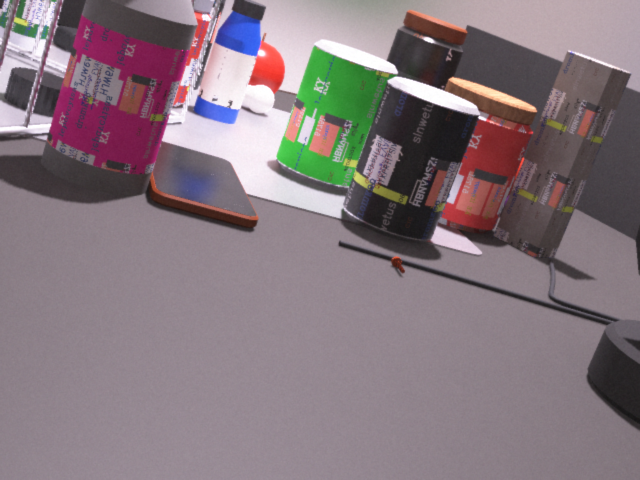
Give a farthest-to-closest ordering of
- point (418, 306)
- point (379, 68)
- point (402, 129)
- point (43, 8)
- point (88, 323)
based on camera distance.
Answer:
point (43, 8)
point (379, 68)
point (402, 129)
point (418, 306)
point (88, 323)

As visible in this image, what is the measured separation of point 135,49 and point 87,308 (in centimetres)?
21.4

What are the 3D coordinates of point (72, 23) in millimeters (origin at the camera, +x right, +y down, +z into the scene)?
(-536, -469, 2346)

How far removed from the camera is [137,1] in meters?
0.646

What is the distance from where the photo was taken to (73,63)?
667 millimetres

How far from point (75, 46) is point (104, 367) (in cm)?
29.1

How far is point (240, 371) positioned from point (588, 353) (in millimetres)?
303

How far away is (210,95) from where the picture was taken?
1.010m

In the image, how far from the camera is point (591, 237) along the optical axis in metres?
1.116

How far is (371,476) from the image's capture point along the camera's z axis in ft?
1.413

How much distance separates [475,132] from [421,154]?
121 millimetres

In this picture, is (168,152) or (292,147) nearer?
(168,152)

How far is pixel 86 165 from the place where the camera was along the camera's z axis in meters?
0.669

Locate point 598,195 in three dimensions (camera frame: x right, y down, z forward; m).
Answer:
(0.329, -0.053, 1.280)

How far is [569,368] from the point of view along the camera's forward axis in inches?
25.91

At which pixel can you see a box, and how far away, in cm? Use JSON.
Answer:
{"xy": [561, 155], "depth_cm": 91.0}

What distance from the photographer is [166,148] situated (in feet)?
2.635

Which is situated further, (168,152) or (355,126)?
(355,126)
